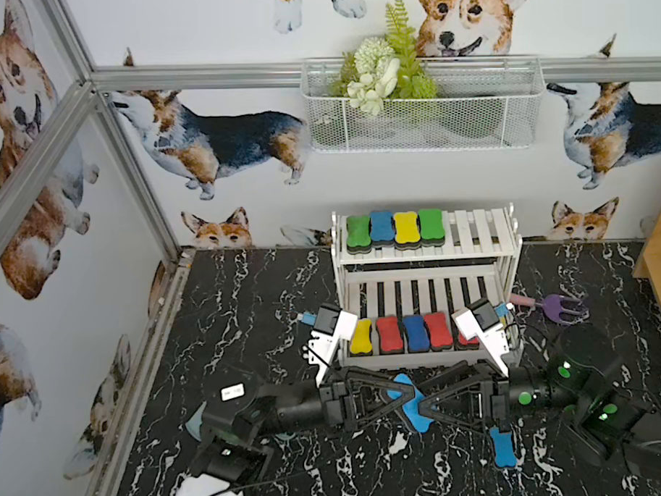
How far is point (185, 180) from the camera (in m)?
1.13
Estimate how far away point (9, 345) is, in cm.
74.5
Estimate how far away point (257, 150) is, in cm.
108.2
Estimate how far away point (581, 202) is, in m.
1.20
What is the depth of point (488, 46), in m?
0.94
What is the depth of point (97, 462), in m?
0.97
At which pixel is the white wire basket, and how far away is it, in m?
(473, 93), 0.955 m
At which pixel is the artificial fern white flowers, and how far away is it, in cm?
(379, 71), 80.4 cm
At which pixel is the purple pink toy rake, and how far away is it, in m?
(557, 305), 1.131 m
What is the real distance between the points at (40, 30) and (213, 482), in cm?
76.6
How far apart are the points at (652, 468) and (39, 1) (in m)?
1.06
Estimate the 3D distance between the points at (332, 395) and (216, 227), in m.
0.77
